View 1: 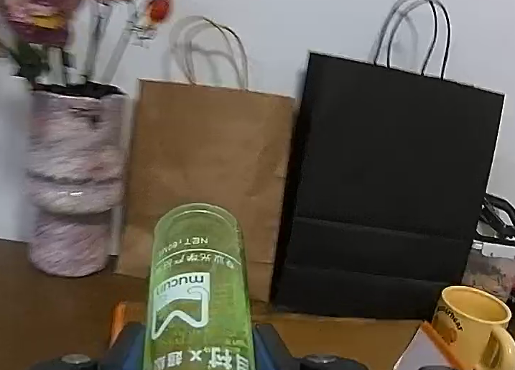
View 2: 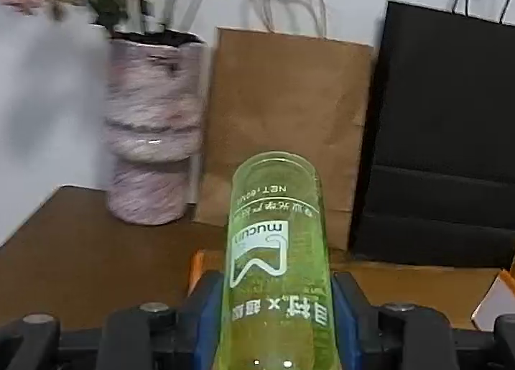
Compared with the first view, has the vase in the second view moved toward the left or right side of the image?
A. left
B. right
B.
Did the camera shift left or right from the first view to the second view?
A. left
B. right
A.
